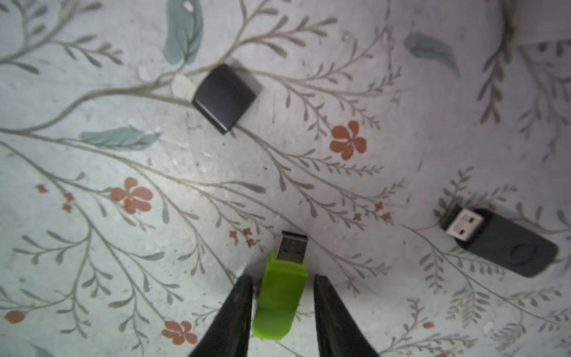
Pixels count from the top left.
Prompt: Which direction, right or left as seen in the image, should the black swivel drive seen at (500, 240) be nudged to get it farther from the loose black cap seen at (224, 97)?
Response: right

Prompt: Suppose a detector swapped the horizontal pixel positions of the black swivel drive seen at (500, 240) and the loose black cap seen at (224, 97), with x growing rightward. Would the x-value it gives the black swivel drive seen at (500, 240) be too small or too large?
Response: too small

